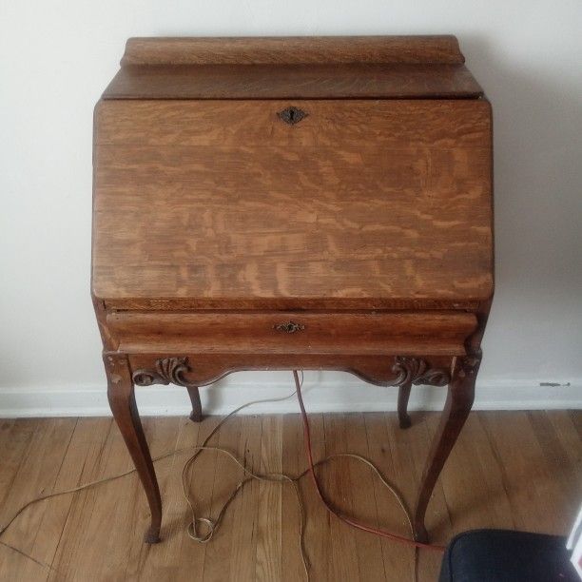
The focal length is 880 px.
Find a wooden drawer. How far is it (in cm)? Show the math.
Location: (292, 332)
Edges: (109, 329), (472, 332)
Span in the image = √((472 − 109)² + (332 − 329)²) = 363 px
True span ≈ 69.4 cm
Distance from the camera = focal length × true span / span in the image = 880 × 69.4 / 363 = 168.2 cm
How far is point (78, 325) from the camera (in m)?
2.359
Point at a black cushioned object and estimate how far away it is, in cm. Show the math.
Location: (507, 557)
Edges: (443, 557), (569, 558)
Span in the image = √((569 − 443)² + (558 − 557)²) = 126 px
True span ≈ 21.9 cm
Distance from the camera = focal length × true span / span in the image = 880 × 21.9 / 126 = 153.0 cm
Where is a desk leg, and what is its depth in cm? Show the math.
Location: (134, 436)
Edges: (111, 354), (159, 540)
Span in the image = √((159 − 111)² + (540 − 354)²) = 192 px
True span ≈ 40.4 cm
Distance from the camera = focal length × true span / span in the image = 880 × 40.4 / 192 = 185.2 cm
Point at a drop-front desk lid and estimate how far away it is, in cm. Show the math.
Location: (292, 177)
Edges: (95, 177), (489, 174)
Span in the image = √((489 − 95)² + (177 − 174)²) = 394 px
True span ≈ 74.6 cm
Distance from the camera = focal length × true span / span in the image = 880 × 74.6 / 394 = 166.6 cm
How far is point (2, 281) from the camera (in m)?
2.257
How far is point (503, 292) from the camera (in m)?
2.298
